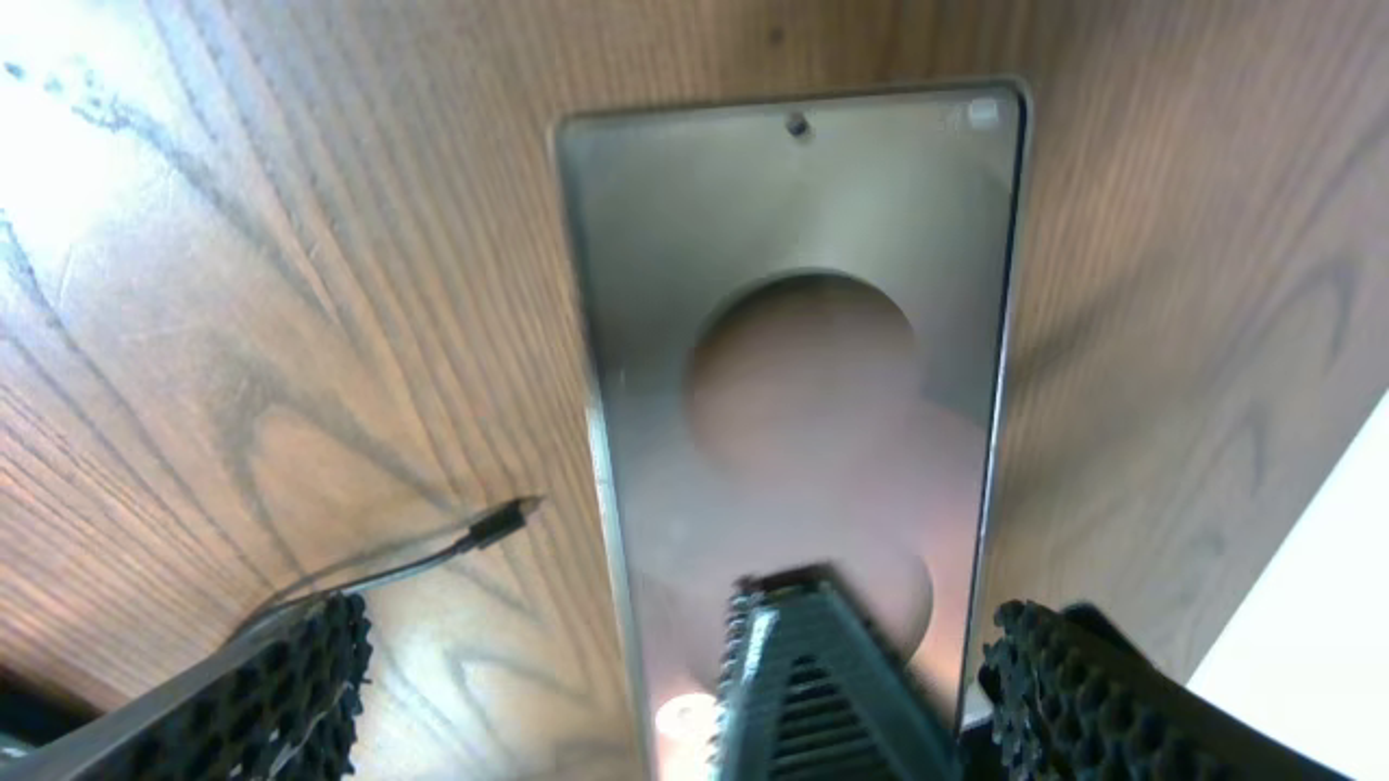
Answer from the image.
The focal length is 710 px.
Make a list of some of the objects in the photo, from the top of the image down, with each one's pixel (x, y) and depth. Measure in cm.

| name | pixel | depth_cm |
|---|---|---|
| silver metal plate | [795, 311] | 11.9 |
| black cable | [495, 523] | 31.6 |

